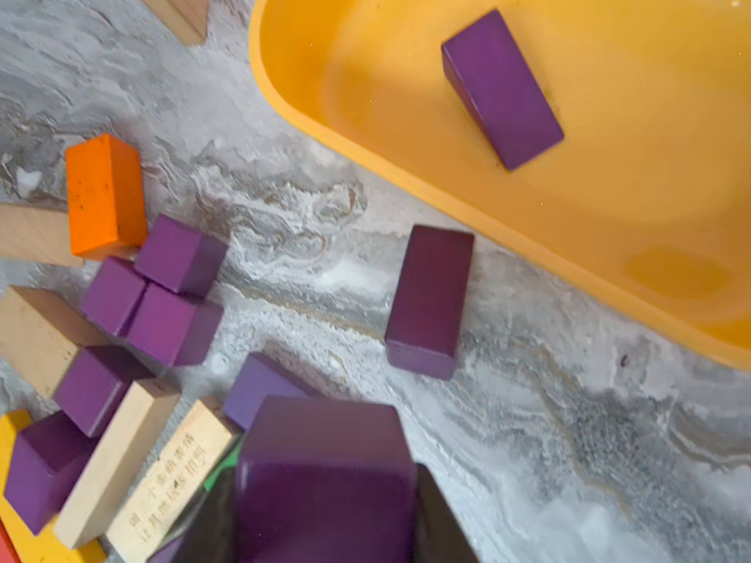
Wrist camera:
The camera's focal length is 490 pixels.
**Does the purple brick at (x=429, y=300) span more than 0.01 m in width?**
Yes.

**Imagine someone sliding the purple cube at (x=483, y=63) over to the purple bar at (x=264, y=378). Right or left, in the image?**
left

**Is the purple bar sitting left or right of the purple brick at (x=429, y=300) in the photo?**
left

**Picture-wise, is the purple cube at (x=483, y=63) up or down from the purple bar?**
up

